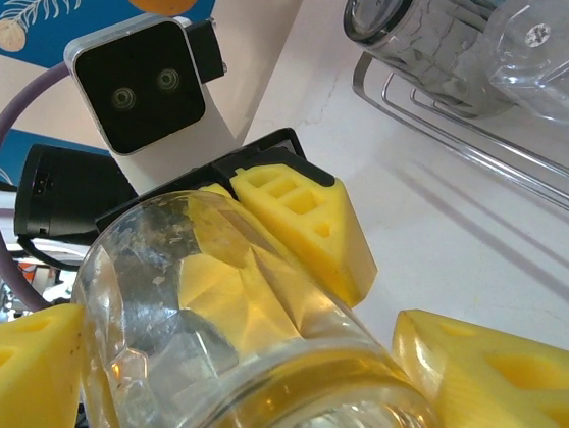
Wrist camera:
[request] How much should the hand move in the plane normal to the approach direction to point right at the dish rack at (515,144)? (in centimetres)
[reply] 22.4 right / 4.7 down
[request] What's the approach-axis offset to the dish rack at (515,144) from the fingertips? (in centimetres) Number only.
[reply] 24.1
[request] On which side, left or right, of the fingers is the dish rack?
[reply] right
